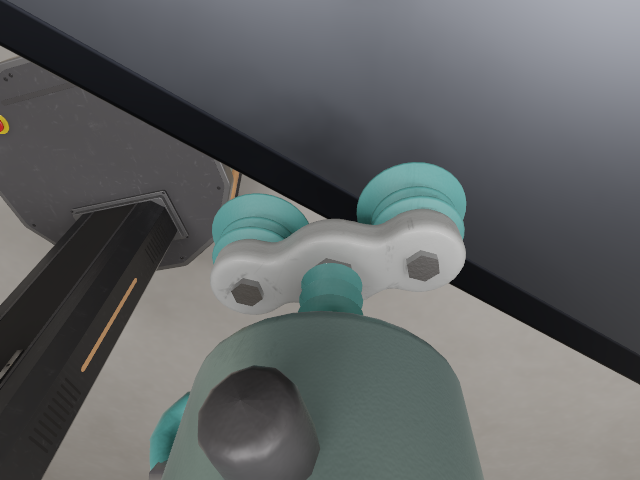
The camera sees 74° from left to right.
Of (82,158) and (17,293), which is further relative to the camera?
(82,158)

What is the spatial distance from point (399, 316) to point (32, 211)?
1.161 meters

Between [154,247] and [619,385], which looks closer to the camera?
[154,247]

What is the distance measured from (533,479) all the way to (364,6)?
268.9 centimetres

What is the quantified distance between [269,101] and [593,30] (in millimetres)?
141

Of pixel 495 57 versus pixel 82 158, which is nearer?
pixel 495 57

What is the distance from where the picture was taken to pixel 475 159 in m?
0.212

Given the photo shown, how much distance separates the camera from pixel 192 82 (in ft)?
0.643

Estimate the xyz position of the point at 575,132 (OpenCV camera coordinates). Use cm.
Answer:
(12.2, -5.1, 20.1)

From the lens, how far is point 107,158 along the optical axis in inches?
36.18

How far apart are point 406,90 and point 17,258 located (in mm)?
1666

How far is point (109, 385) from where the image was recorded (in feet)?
6.195

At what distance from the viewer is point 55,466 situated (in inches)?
94.52

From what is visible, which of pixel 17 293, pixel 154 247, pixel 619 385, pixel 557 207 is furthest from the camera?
pixel 619 385

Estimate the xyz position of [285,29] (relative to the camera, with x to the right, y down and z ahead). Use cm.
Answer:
(-1.5, -9.0, 18.1)

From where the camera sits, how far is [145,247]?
34.07 inches

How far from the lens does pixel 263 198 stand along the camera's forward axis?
128 mm

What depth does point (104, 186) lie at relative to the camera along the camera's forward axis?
96.2cm

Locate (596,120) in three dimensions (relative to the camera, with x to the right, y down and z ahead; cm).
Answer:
(12.9, -5.6, 19.8)

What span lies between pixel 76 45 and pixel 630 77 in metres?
0.246

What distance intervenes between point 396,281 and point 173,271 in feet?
4.737

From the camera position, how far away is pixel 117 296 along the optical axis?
2.486ft

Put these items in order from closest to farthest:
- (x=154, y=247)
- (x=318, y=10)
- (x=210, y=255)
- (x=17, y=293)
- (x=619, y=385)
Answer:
1. (x=318, y=10)
2. (x=17, y=293)
3. (x=154, y=247)
4. (x=210, y=255)
5. (x=619, y=385)
